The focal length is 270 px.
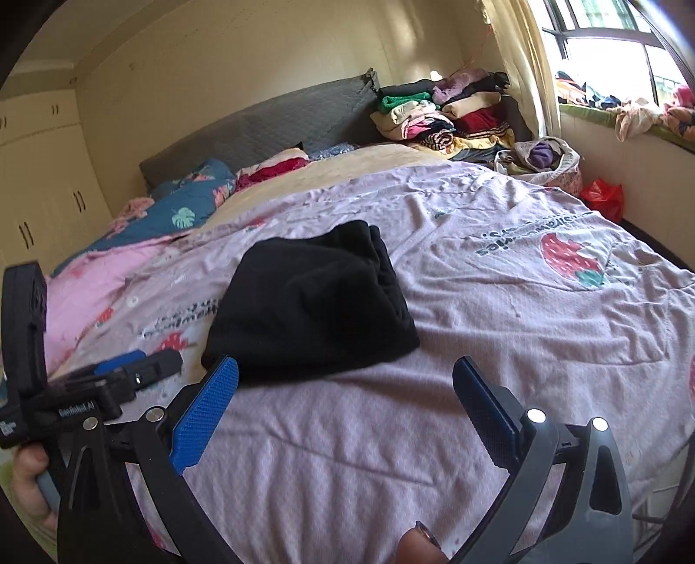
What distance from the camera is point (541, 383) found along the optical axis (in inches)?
5.82

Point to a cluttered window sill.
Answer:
(626, 112)

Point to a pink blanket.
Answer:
(95, 285)

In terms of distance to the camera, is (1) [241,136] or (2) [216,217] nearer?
(2) [216,217]

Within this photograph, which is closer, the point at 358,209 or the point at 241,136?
the point at 358,209

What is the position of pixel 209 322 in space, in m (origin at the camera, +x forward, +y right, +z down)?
(0.354, -0.200, 0.055)

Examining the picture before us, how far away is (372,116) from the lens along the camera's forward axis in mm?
1718

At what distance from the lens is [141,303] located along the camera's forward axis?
1.530 ft

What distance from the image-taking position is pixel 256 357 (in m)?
0.21

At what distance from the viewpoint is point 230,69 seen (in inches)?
61.62

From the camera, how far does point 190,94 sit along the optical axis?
1600 mm

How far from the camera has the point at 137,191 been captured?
191.5cm

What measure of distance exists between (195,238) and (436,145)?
1.36 metres

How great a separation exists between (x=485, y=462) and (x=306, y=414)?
0.456ft

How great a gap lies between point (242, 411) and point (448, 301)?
0.22 m

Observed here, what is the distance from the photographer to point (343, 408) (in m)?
0.19

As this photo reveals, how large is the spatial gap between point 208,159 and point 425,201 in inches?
76.02

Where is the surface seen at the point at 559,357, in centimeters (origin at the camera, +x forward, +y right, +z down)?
(15.4, 16.8, 5.7)

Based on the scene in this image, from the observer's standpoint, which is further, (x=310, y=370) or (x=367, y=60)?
(x=367, y=60)
